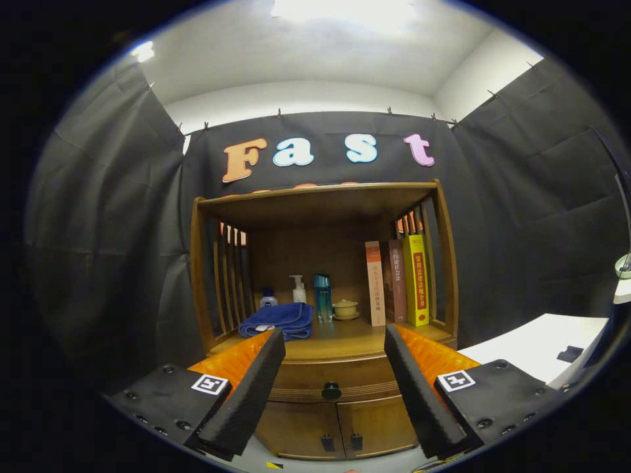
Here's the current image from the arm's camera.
<question>Okay, the folded blue towel near <277, 319> versus the spot at <364, 127>: which one's closer to the camera?</question>
<answer>the folded blue towel near <277, 319></answer>
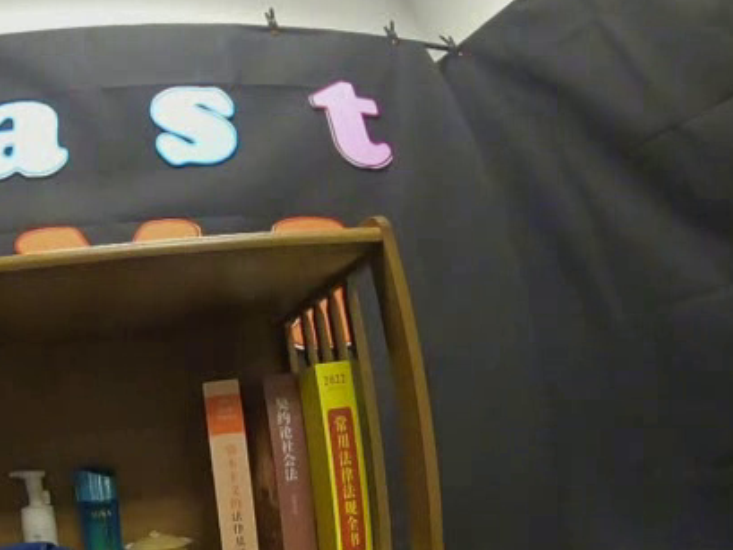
<question>Okay, the white pump bottle near <34, 507> versus the spot at <51, 264>: which one's closer to the camera?</question>
<answer>the spot at <51, 264></answer>
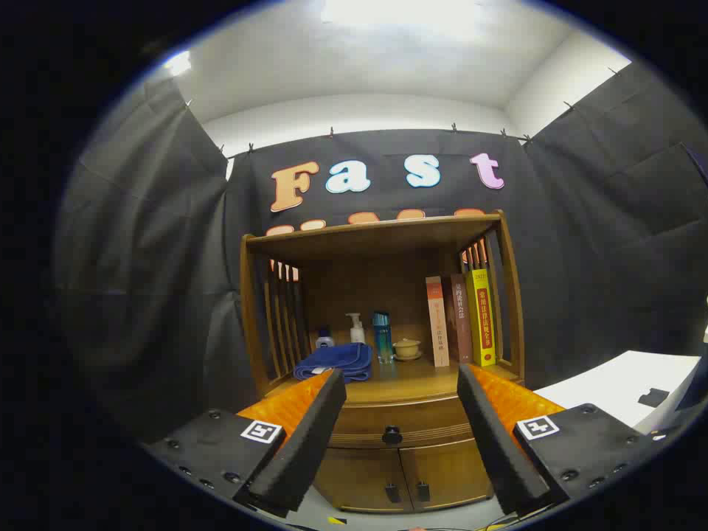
<question>Okay, the small lidded cup near <406, 348> versus the dark round knob near <391, 436>: which one's closer to the camera?</question>
<answer>the dark round knob</answer>
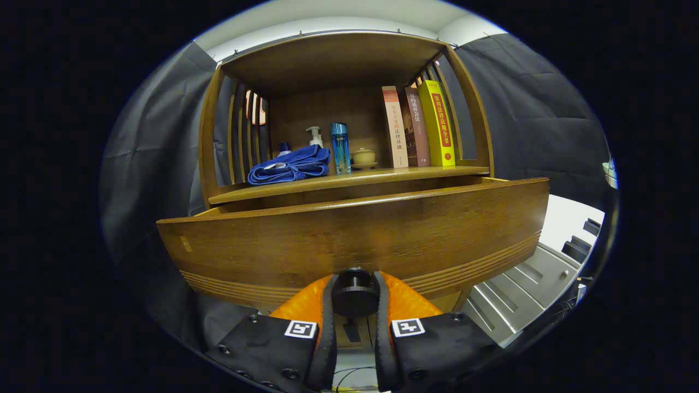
<question>Okay, the countertop near <349, 177> versus the spot at <456, 248>: which one's closer to the camera?</question>
<answer>the spot at <456, 248></answer>
